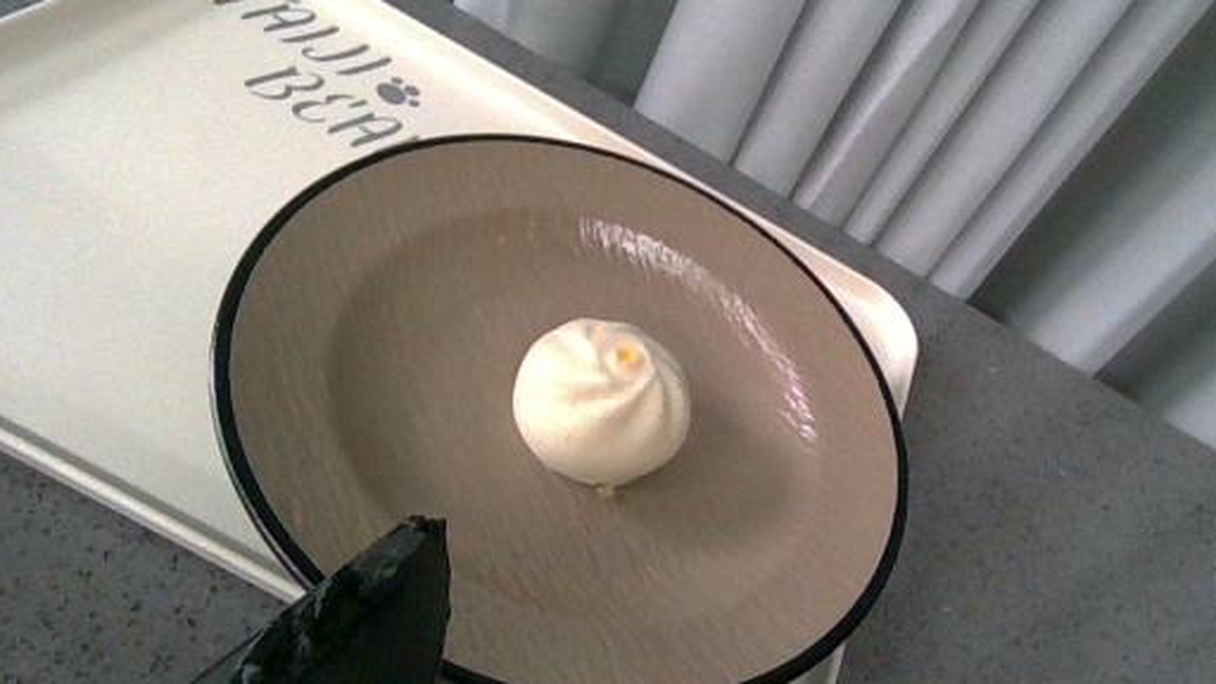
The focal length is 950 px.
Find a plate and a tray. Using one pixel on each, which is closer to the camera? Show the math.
Plate: pixel (388, 305), depth ~ 31.5 cm
Tray: pixel (160, 103), depth ~ 38.4 cm
Compare the depths: 31.5 < 38.4
Closer to the camera: plate
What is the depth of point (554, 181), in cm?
37.3
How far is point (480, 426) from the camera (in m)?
0.31
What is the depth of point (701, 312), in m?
0.38
